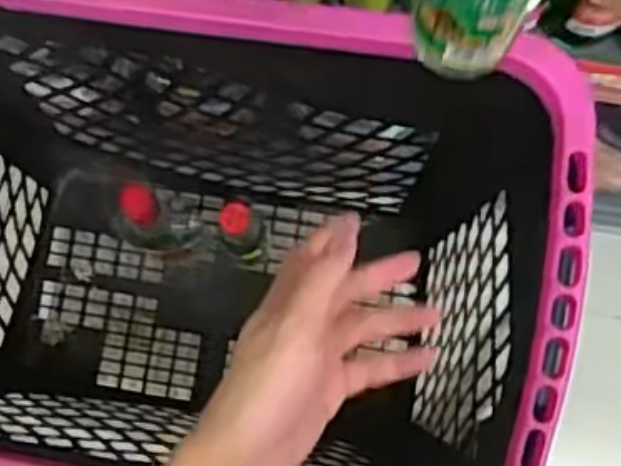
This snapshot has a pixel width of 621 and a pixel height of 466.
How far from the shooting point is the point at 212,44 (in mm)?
758

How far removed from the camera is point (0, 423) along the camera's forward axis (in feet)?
2.49

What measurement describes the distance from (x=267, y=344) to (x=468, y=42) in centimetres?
17.0

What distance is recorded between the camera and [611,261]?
1.53 m

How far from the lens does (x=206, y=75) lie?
0.79 meters

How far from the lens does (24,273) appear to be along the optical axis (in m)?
1.03

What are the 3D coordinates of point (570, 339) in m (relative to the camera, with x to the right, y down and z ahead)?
(0.171, 0.074, 0.649)

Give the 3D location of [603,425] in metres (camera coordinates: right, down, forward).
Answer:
(0.451, 0.305, 1.507)

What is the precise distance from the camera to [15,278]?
1014 mm

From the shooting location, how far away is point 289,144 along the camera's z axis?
3.060ft

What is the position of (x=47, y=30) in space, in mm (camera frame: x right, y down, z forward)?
(-217, -164, 759)

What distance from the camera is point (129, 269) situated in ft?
3.56

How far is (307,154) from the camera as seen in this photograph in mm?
941

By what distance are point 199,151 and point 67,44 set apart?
0.644ft

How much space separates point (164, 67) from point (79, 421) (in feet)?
1.06
